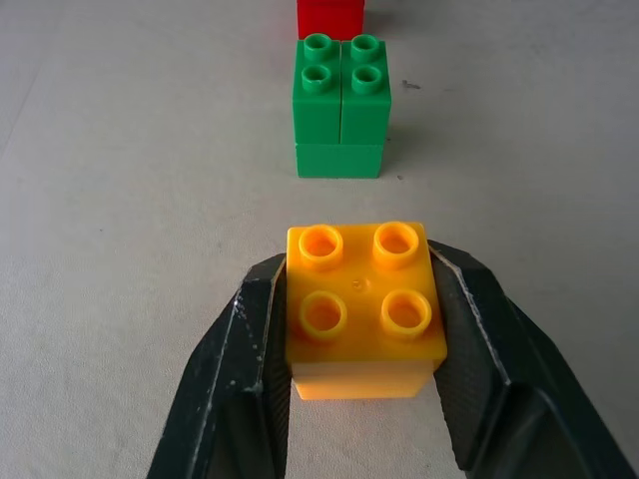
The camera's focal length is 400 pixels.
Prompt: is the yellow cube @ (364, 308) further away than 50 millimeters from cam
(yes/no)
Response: Yes.

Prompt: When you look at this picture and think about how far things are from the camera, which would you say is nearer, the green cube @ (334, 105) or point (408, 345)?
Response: Point (408, 345).

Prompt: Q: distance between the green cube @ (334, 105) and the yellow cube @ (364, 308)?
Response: 7.1 centimeters.

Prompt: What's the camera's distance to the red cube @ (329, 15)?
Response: 17.7 centimeters.

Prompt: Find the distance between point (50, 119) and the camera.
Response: 16.4 centimeters.

